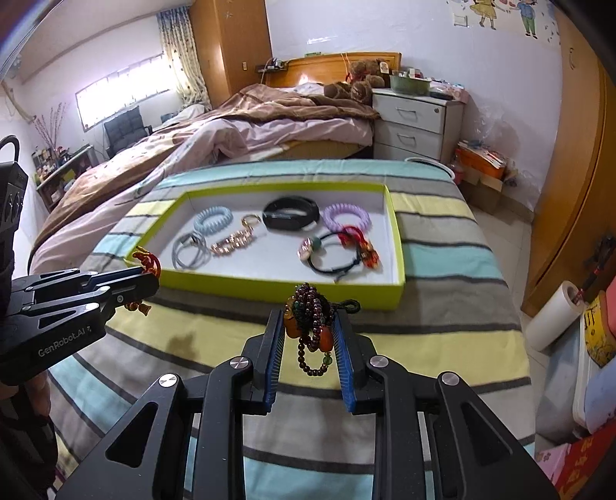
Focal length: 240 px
Q1. Tell me the distance from the viewpoint to the spot at pixel [133, 96]. Give it in inches. Roughly is fine.
A1. 66 inches

Q2. the depth at the spot at pixel [281, 139] in inches? Roughly is fine.
A2. 34 inches

Q3. whats closer to the camera the spot at pixel [214, 156] or the spot at pixel [402, 337]
A3. The spot at pixel [402, 337]

